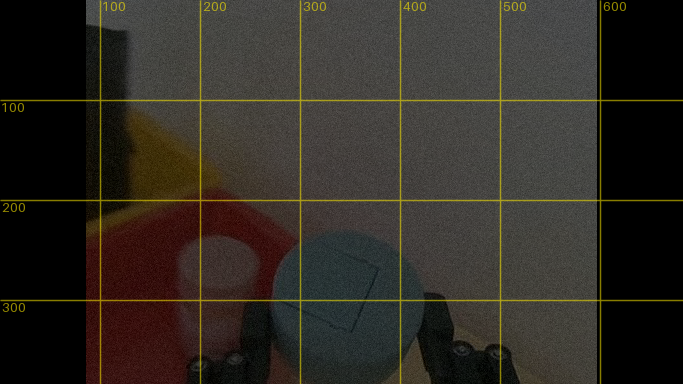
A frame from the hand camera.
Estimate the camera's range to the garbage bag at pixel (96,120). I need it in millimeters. 359 mm
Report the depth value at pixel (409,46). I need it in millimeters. 328 mm
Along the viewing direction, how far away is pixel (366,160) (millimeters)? 378 mm
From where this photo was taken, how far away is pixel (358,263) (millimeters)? 167 mm
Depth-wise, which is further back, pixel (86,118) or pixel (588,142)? Pixel (86,118)
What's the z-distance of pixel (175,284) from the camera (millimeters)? 391 mm
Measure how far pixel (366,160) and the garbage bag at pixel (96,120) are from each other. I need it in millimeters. 198 mm
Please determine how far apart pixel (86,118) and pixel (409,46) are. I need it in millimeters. 231 mm
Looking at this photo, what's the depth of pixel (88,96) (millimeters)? 348 mm
